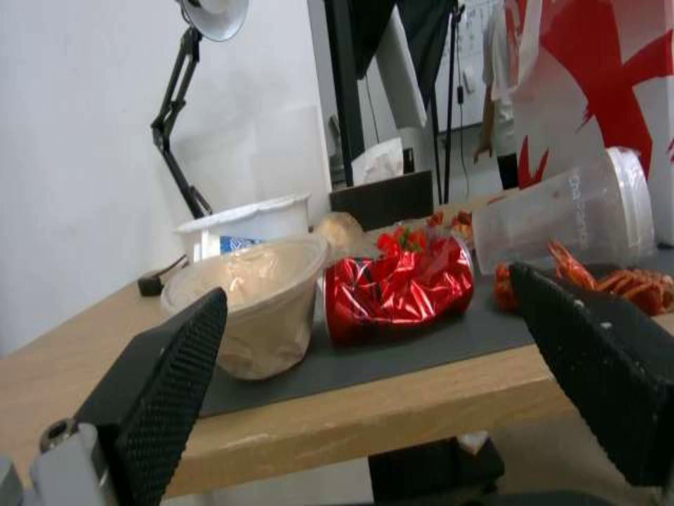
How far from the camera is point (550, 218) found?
33.0cm

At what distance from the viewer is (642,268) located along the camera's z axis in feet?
1.05

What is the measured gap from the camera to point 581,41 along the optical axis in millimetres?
396

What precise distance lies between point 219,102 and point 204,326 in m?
0.82

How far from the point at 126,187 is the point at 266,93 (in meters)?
0.40

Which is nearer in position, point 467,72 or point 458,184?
point 467,72

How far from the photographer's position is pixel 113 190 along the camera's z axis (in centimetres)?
84.9

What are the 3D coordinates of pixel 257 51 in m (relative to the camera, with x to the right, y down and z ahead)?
(-0.193, -0.366, 0.805)

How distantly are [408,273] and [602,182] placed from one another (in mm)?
183

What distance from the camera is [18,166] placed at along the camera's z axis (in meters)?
0.83

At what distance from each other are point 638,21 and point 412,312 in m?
0.32

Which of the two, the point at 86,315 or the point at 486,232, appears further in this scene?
the point at 86,315

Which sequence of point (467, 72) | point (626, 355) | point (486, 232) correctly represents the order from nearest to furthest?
point (626, 355) < point (486, 232) < point (467, 72)

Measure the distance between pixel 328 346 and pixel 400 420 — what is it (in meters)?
0.11

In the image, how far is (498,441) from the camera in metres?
1.28

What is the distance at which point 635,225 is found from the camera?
0.29 metres

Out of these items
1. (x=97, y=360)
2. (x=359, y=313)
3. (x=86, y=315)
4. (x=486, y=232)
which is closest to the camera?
(x=359, y=313)

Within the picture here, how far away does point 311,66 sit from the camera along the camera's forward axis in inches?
31.93

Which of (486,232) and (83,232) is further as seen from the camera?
(83,232)

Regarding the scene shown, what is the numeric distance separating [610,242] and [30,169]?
1.14 m

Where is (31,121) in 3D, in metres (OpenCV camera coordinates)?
(-0.741, -0.248, 0.814)

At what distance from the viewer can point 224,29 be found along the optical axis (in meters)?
0.56

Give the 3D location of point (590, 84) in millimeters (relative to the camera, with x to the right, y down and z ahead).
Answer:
(291, -152, 397)
